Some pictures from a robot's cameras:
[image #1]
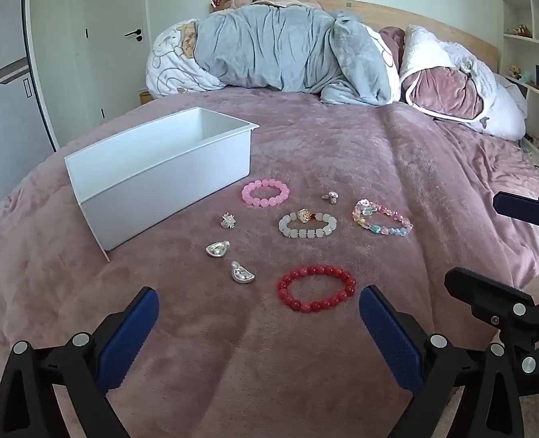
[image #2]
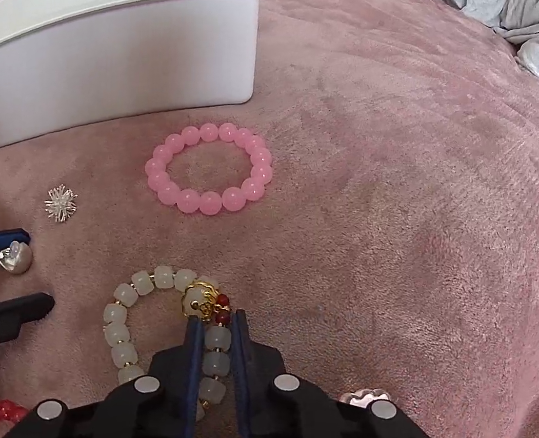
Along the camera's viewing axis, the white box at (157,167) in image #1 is 28.5 centimeters out.
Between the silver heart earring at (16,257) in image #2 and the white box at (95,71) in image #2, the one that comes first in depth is the silver heart earring.
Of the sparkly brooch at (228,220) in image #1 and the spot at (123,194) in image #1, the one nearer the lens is the spot at (123,194) in image #1.
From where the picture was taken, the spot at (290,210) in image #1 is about 34.6 centimeters away.
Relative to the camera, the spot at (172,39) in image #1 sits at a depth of 82.6 centimeters.
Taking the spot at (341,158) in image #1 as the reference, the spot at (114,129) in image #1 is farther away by 15.6 centimeters.
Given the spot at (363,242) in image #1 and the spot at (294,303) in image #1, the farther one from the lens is the spot at (363,242) in image #1.
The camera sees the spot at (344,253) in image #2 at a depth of 13.8 centimeters.
